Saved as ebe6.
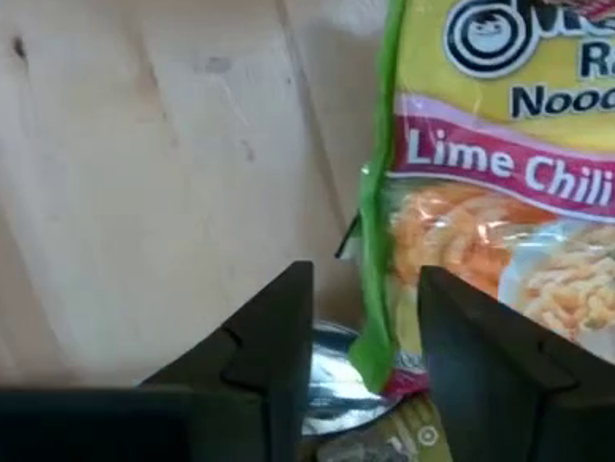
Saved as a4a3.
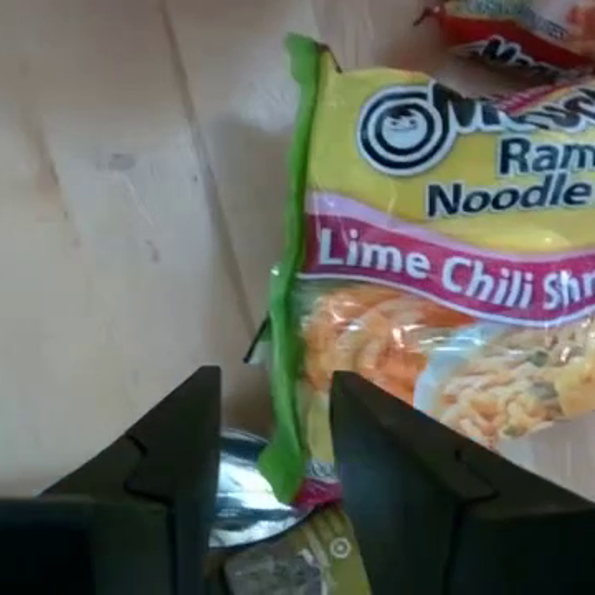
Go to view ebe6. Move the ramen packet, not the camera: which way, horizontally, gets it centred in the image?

Left.

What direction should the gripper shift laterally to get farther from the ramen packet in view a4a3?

Left.

